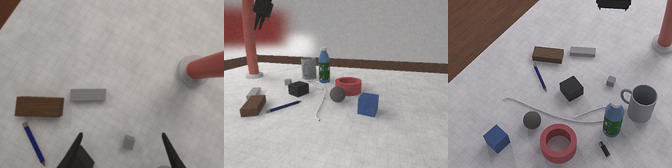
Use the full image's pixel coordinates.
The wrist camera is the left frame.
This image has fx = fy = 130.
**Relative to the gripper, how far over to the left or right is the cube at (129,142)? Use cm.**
1.3 cm right.

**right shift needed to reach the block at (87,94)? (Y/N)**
N.

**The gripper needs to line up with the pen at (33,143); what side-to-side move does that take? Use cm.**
23.4 cm left.

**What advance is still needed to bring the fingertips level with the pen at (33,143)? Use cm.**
Around 17.5 cm.

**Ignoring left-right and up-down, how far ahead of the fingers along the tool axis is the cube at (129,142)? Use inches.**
Around 6.6 in.

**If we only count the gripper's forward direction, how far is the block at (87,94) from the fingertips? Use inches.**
Around 8.7 in.

